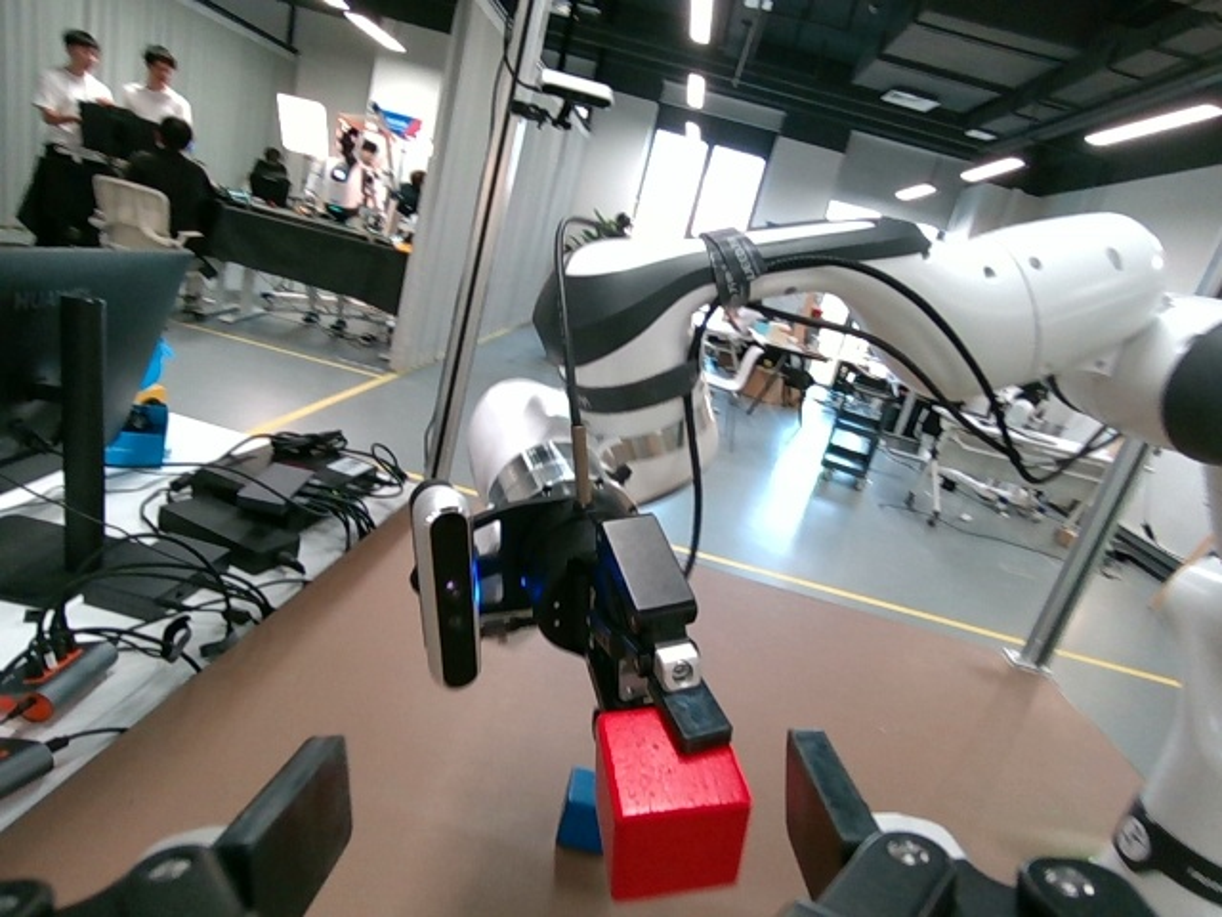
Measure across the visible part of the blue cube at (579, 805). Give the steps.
Physical size ≈ 7.3 cm
Edges: (579, 767), (579, 851)
Apparent size = 851 - 767 = 84 px
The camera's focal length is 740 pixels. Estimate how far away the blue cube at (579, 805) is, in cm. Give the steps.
Depth = focal length · physical size / apparent size = 740 · 7.3 / 84 = 64.3 cm
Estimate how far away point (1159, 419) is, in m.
0.53
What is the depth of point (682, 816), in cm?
31.6
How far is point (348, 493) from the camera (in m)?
1.25
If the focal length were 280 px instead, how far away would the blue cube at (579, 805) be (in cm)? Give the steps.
Depth = focal length · physical size / apparent size = 280 · 7.3 / 84 = 24.3 cm
